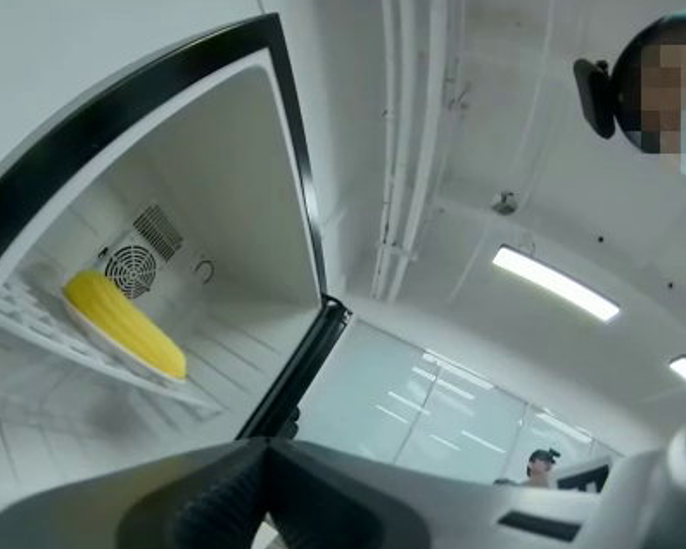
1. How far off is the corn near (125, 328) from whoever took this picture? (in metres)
Approx. 0.181 m.
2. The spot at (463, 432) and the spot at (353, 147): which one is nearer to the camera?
The spot at (353, 147).
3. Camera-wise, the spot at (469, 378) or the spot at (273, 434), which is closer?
The spot at (273, 434).
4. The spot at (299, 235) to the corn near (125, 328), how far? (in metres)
Approx. 0.212 m.
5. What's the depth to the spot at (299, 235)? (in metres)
Approx. 0.300 m.
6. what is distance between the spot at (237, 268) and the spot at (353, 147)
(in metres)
Approx. 1.757 m.
